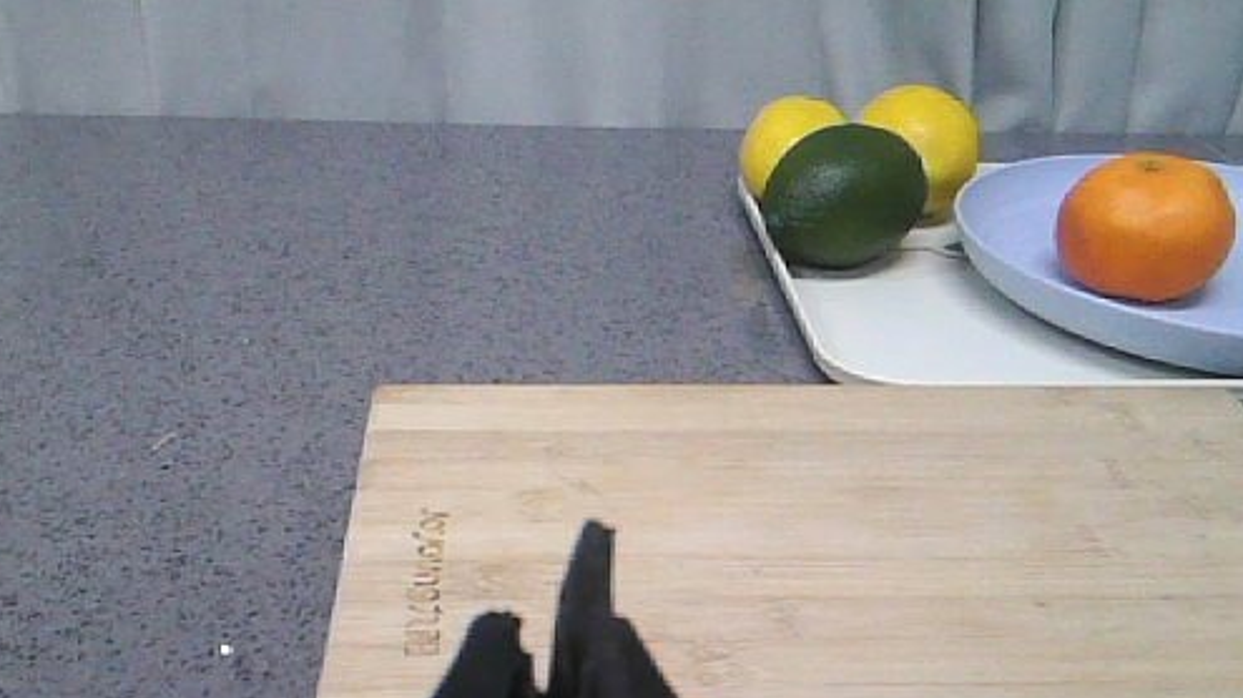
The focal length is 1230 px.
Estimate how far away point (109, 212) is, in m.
0.650
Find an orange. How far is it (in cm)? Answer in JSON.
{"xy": [1146, 229], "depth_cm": 53.4}
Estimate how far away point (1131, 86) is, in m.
0.808
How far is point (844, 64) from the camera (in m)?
0.791
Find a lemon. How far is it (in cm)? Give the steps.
Pixel: (782, 121)
Opposite edges: (741, 168), (819, 101)
Size in the image = √((819 − 741)² + (168 − 101)²) = 103 px
Real size ≈ 5.3 cm
Distance = focal length × real size / size in the image = 1230 × 5.3 / 103 = 63.3 cm
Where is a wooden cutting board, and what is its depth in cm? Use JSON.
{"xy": [905, 593], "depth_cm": 36.2}
